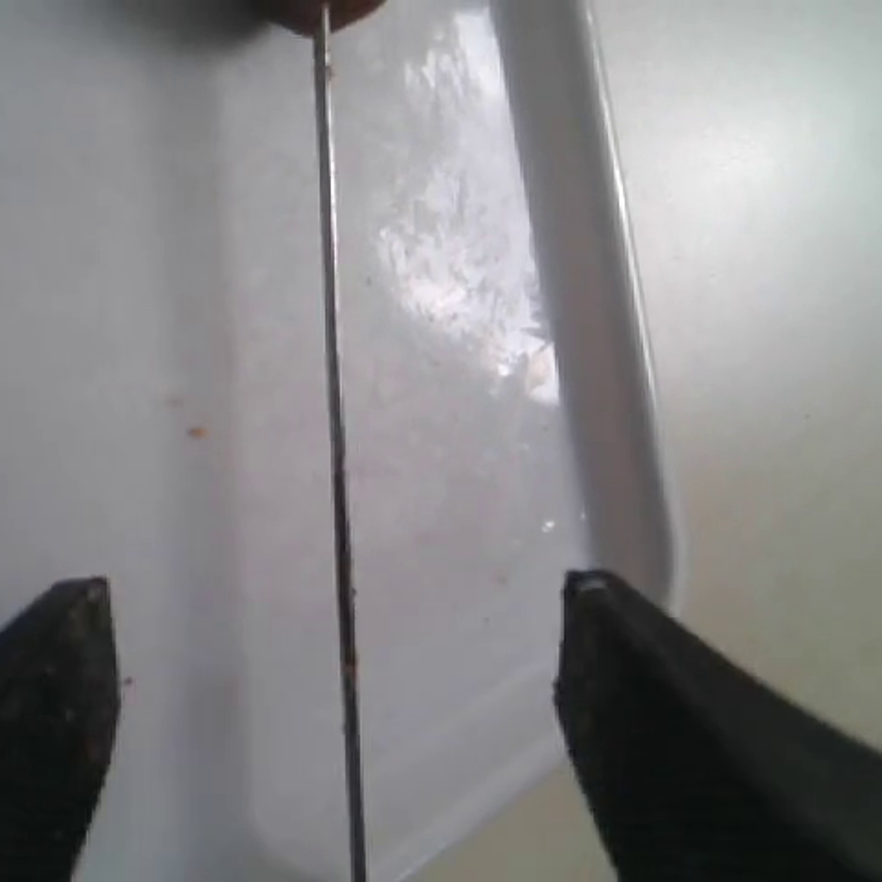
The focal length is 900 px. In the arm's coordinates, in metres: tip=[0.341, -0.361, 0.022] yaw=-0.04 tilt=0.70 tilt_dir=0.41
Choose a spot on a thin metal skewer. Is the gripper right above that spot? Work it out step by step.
Thin metal skewer: pixel (344, 579)
Spot straight below the gripper: (219, 587)
Gap right in the picture ~ 0.022 m
Gap up in the picture ~ -0.001 m
Picture right, in the arm's axes = (cos(yaw), sin(yaw)) = (cos(-0.04), sin(-0.04)) = (0.999, -0.040)
Picture up, in the arm's axes = (-sin(yaw), cos(yaw)) = (0.040, 0.999)
Move = gap right * picture right + gap up * picture up = 0.022 * (0.999, -0.040) + (-0.001) * (0.040, 0.999) = (0.022, -0.002) m
Target = tip + move = (0.341, -0.361) + (0.022, -0.002) = (0.363, -0.363) m
Distance to move = sqrt(0.022**2 + (-0.002)**2) = 0.022 m
Lined up (within 0.02 m)? 0.022 >= 0.02, so no
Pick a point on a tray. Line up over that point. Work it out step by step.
Tray: pixel (33, 313)
Spot straight below the gripper: (219, 587)
Gap right in the picture ~ -0.028 m
Gap up in the picture ~ 0.043 m
Picture right, in the arm's axes = (cos(yaw), sin(yaw)) = (cos(-0.04), sin(-0.04)) = (0.999, -0.040)
Picture up, in the arm's axes = (-sin(yaw), cos(yaw)) = (0.040, 0.999)
Move = gap right * picture right + gap up * picture up = -0.028 * (0.999, -0.040) + 0.043 * (0.040, 0.999) = (-0.026, 0.044) m
Target = tip + move = (0.341, -0.361) + (-0.026, 0.044) = (0.315, -0.317) m
Distance to move = sqrt((-0.026)**2 + 0.044**2) = 0.051 m
Lined up before the move (within 0.02 m)? 0.051 >= 0.02, so no
